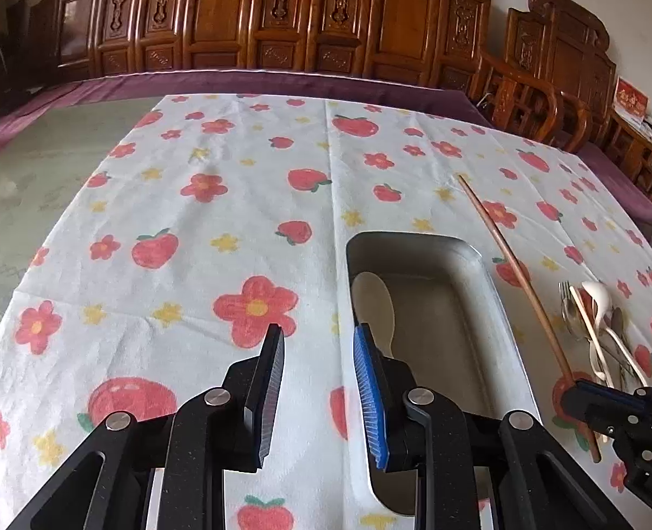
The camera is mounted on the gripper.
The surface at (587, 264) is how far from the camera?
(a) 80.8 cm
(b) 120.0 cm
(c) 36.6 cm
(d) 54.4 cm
c

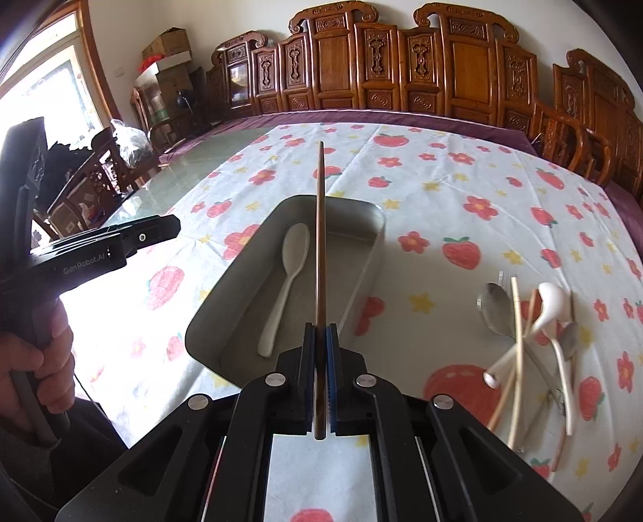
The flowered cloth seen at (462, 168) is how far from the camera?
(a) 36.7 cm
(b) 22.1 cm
a

